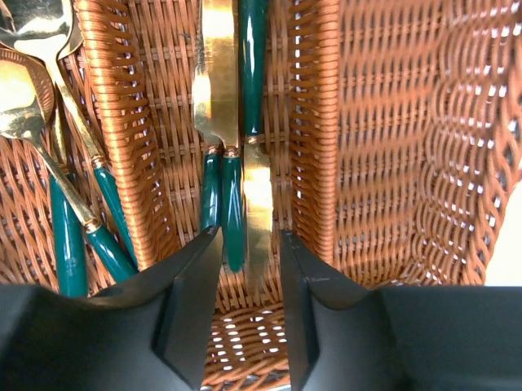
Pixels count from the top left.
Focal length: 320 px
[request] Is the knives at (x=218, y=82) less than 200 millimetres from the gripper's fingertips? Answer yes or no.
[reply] yes
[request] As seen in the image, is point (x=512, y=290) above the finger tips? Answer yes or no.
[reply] no
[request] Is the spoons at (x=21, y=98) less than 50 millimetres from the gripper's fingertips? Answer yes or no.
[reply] no
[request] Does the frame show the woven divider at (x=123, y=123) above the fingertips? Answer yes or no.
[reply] yes
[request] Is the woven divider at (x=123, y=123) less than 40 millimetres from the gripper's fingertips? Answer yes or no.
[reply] no
